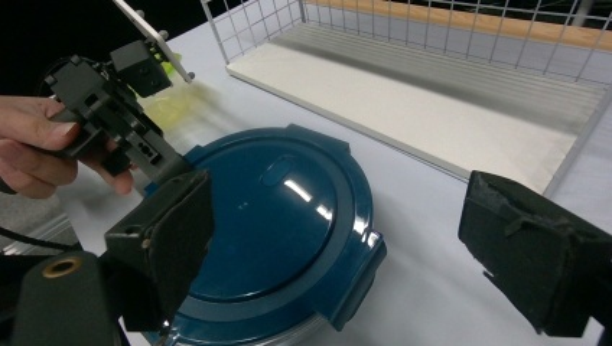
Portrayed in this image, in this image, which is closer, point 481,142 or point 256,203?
point 256,203

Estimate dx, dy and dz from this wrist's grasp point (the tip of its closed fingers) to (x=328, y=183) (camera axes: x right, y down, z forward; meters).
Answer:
(0.005, 0.000, 0.072)

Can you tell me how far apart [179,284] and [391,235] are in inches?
7.23

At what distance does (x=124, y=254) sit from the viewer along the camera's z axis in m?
0.062

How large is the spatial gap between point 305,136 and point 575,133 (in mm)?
217

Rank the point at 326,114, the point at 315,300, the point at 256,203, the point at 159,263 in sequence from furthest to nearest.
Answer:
the point at 326,114
the point at 256,203
the point at 315,300
the point at 159,263

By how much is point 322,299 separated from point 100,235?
23.6 centimetres

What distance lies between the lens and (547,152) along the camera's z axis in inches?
9.44

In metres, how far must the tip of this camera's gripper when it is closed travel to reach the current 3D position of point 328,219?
0.058

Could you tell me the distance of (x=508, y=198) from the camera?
0.243 ft

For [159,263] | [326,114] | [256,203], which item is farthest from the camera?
[326,114]

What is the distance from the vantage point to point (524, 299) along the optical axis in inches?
2.74

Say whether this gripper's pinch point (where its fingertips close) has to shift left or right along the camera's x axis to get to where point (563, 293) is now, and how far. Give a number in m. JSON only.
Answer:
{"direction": "right", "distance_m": 0.042}

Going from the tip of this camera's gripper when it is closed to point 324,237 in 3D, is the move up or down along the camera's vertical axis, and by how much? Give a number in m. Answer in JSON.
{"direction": "down", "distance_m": 0.027}

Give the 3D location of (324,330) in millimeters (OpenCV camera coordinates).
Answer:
(12, 98, 193)

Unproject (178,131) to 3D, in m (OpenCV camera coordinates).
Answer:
(-0.151, -0.048, 0.371)

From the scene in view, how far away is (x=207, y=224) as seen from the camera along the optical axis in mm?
88

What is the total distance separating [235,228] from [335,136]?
173 millimetres

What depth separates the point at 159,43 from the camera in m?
0.251

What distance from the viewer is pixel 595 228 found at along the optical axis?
0.061 meters

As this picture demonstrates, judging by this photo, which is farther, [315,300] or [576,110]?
[576,110]

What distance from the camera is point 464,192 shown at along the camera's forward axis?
244 millimetres

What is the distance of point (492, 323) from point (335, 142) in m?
0.143

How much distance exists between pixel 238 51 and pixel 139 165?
342mm

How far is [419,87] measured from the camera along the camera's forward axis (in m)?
0.326

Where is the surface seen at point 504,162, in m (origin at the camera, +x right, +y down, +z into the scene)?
(0.154, -0.008, 0.241)

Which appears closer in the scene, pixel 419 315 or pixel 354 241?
pixel 354 241
